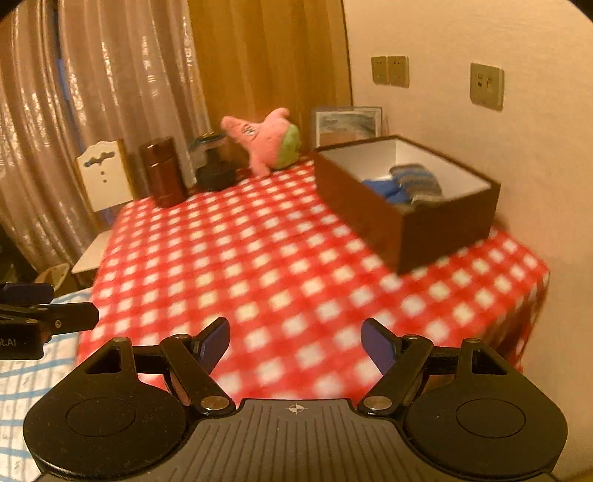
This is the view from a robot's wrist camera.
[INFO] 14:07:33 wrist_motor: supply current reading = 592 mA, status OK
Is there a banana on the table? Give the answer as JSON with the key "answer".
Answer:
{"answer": "no"}
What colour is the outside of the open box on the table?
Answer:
The outside of the box is brown.
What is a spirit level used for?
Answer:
A spirit level is used to check whether a surface is perfectly horizontal or vertical.
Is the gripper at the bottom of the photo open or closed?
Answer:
The gripper is open.
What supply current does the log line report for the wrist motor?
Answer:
592 mA
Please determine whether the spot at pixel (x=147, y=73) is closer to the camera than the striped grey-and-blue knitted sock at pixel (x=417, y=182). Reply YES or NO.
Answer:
NO.
